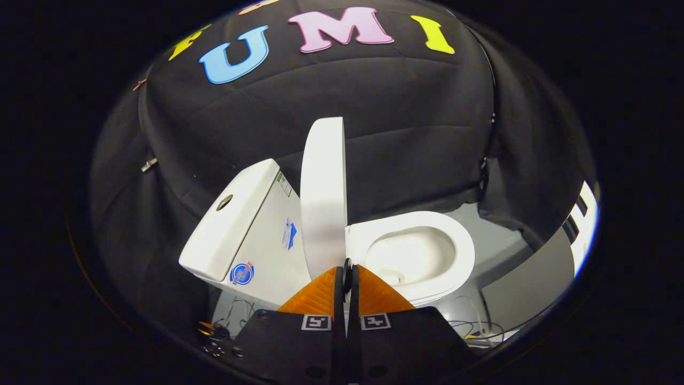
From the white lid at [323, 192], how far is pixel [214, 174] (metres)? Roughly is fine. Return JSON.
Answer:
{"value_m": 0.82}
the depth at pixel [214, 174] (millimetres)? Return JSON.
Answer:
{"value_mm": 657}
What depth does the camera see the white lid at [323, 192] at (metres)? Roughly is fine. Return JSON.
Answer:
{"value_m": 0.13}
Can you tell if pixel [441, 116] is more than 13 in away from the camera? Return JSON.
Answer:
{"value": true}
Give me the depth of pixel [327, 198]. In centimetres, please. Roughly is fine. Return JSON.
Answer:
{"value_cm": 13}
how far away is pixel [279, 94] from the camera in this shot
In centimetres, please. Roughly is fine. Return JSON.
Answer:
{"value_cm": 49}
